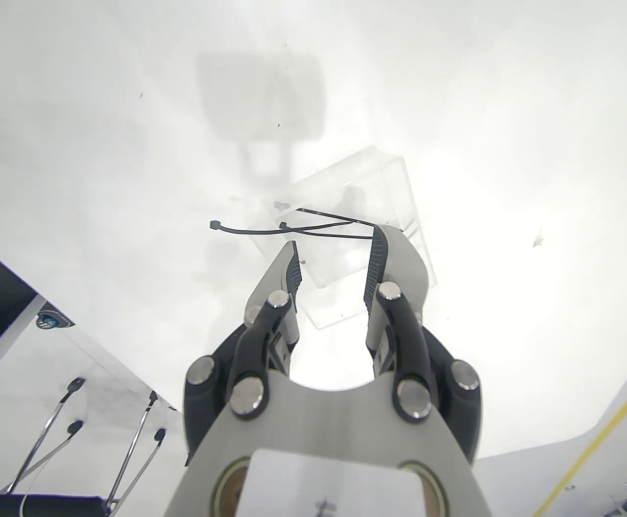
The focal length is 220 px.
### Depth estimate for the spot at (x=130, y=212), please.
151 millimetres

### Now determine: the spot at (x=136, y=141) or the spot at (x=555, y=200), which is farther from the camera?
the spot at (x=555, y=200)

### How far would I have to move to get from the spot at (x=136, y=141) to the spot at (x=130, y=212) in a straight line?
50 millimetres

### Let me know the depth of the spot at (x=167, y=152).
136 millimetres

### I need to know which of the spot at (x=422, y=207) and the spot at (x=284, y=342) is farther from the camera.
the spot at (x=422, y=207)

